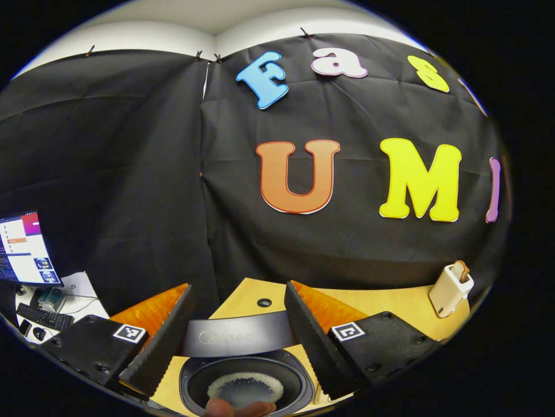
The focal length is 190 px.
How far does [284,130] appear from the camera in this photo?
60.9 centimetres

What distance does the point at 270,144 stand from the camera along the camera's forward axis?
0.636 metres

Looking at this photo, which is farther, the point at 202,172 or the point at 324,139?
the point at 202,172

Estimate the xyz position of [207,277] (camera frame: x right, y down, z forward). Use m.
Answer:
(-0.334, 0.395, 0.806)

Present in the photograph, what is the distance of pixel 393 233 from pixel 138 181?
93.6 centimetres

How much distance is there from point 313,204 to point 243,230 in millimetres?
297

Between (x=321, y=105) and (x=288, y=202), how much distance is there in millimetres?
408

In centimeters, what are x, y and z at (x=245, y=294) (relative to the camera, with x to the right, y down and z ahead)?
(-10.3, 36.1, 60.4)

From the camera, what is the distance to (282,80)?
0.552 m

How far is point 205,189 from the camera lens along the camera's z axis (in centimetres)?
74.3

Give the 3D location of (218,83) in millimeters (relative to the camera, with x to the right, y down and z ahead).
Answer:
(-241, -682, 655)

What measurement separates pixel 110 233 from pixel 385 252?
3.385 feet

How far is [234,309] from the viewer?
0.516m

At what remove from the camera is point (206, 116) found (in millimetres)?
686

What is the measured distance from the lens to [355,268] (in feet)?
1.926

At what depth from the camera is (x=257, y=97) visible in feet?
2.025

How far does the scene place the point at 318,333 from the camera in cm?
7.2

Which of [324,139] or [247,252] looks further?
[247,252]

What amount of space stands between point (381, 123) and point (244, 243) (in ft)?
2.349

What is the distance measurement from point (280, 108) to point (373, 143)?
35.7cm
